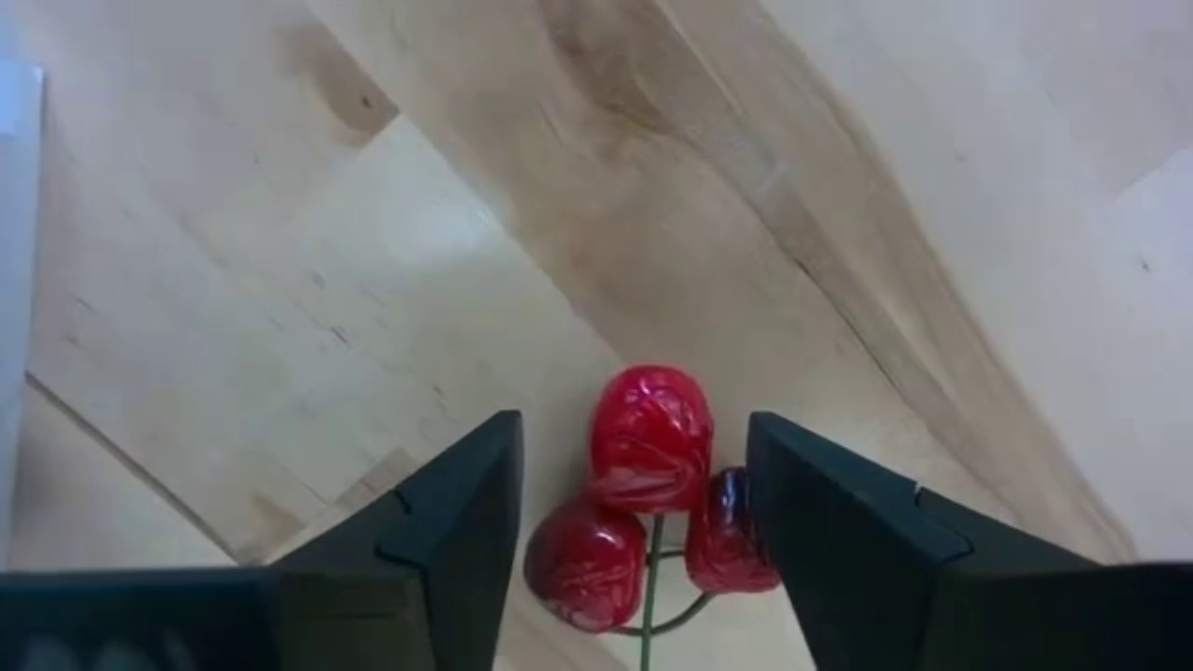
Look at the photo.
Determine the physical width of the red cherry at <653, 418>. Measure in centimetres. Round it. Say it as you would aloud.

Two centimetres

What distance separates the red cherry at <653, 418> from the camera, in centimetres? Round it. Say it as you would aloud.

Eleven centimetres

